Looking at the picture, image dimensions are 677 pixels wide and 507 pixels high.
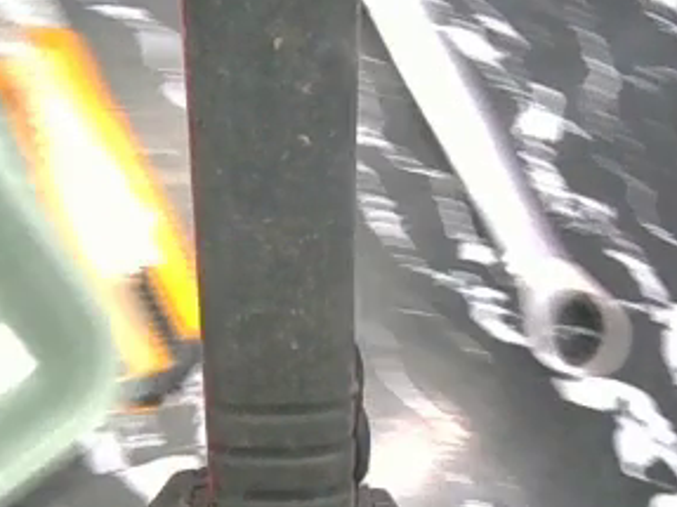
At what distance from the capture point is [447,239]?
1.251 ft

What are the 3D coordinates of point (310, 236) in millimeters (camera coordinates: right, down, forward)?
(-3, -1, 103)

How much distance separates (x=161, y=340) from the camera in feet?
1.09

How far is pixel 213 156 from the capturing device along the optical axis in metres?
0.10

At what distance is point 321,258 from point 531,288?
28.9cm

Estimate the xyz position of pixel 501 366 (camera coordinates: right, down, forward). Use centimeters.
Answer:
(6.0, 4.3, 37.9)

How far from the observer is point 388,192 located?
378 mm

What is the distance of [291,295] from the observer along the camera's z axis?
0.343 ft

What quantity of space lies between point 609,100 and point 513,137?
0.04 m

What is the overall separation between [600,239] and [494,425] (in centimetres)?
8.4

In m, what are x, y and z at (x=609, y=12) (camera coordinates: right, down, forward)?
(0.106, -0.092, 0.416)

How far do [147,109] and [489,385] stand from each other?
157 millimetres

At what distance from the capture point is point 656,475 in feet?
1.28

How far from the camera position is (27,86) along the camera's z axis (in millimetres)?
335

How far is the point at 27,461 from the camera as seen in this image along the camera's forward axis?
0.23 meters

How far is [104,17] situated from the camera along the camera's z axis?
0.36m
